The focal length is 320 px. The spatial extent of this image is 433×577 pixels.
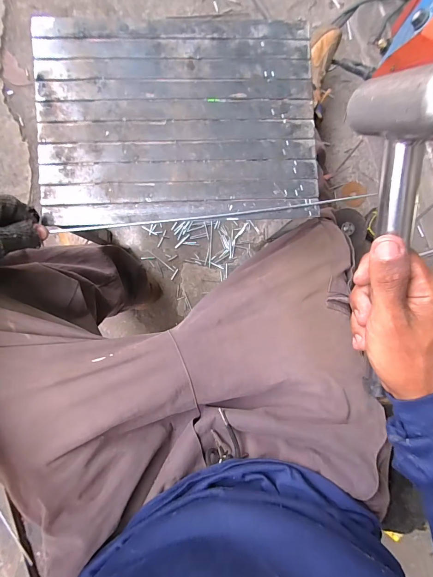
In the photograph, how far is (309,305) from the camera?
0.448 metres

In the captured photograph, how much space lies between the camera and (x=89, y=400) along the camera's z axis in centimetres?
32.8

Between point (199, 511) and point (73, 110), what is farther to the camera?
point (73, 110)

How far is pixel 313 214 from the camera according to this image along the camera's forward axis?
0.408m

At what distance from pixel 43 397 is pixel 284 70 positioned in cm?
47.1

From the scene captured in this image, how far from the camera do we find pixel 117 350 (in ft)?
1.194

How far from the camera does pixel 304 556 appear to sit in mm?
256

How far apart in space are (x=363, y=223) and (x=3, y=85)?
91.1cm

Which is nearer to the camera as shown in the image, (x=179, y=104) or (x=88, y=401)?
(x=88, y=401)

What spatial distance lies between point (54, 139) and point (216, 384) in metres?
0.357

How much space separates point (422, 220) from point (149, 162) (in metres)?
0.734

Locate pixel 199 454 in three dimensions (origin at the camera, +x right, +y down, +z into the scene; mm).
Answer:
(-19, 191, 366)

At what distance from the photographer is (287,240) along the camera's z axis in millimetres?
507

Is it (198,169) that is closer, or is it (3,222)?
(3,222)

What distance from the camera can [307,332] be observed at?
0.428 metres

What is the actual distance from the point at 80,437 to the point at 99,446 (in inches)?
1.15

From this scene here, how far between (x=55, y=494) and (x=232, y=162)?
0.413m

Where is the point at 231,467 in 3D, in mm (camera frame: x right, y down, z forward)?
(16, 194, 345)

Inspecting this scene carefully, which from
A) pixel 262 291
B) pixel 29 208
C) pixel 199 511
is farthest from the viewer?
pixel 262 291

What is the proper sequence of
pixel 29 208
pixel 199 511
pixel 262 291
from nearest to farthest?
pixel 199 511 < pixel 29 208 < pixel 262 291

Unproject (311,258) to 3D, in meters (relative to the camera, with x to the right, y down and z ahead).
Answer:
(0.145, -0.045, 0.486)

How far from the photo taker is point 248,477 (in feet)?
1.122

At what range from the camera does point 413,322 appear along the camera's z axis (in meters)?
0.230
